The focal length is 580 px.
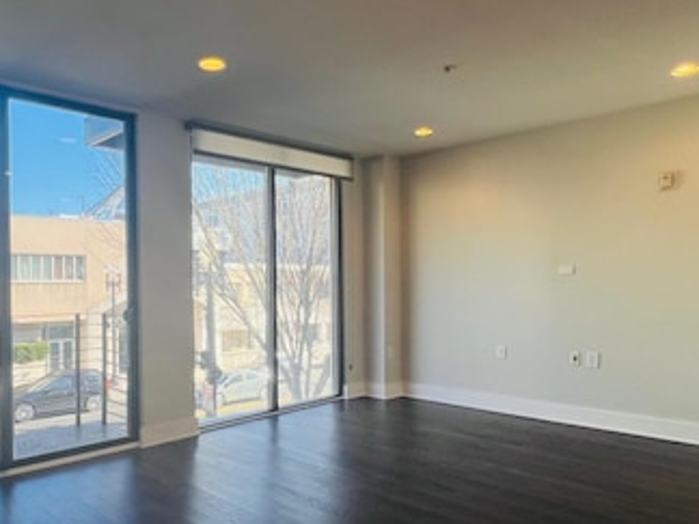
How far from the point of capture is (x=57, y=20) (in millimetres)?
2741

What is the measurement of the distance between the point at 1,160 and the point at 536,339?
4.42 metres

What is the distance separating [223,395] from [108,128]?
2.38 m

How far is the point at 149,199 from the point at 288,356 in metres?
2.06

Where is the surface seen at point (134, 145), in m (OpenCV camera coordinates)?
(-1.61, -0.86, 4.19)

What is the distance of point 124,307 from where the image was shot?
13.5ft

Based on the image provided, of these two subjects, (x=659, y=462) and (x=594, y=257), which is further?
(x=594, y=257)

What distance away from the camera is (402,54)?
3470 millimetres

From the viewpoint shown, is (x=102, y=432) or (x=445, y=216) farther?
(x=445, y=216)

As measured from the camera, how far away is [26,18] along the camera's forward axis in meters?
2.70

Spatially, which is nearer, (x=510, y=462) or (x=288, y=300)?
(x=510, y=462)

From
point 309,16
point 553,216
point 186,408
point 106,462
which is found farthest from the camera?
point 553,216

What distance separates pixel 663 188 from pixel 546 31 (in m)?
2.03

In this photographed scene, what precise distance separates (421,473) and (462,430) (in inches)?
47.4

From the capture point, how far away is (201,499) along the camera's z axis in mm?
3082

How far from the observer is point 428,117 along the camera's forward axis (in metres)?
4.82

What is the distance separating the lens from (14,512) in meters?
2.80

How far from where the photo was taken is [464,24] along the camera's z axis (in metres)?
3.10

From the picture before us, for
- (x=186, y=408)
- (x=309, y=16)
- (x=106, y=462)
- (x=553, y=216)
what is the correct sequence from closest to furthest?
1. (x=309, y=16)
2. (x=106, y=462)
3. (x=186, y=408)
4. (x=553, y=216)

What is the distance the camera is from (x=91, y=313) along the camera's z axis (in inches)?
155

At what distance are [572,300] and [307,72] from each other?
9.67ft

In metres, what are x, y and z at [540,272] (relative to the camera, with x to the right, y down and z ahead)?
(1.60, 0.11, 5.30)

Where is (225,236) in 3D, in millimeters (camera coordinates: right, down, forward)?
(-1099, -214, 4954)
